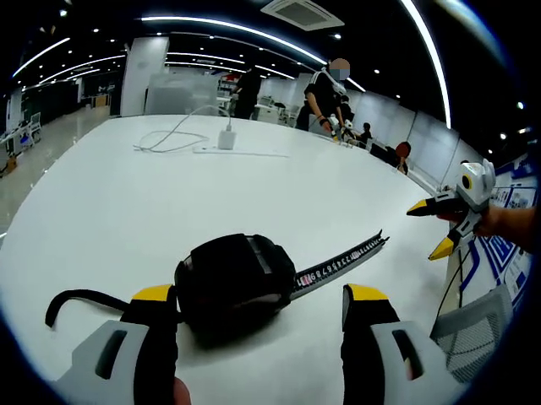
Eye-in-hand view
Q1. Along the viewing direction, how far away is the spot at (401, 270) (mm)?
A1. 237 millimetres

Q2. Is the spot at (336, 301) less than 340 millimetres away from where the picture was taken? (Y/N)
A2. Y

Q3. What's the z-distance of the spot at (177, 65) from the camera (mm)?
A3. 4402 millimetres

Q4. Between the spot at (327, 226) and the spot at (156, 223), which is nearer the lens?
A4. The spot at (156, 223)

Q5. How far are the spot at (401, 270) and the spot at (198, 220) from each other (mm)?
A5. 352 millimetres

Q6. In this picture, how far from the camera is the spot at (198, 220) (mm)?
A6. 228 millimetres

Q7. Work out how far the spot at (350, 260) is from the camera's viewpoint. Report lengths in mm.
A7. 221 millimetres

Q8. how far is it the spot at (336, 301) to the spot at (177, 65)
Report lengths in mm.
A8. 7479 millimetres

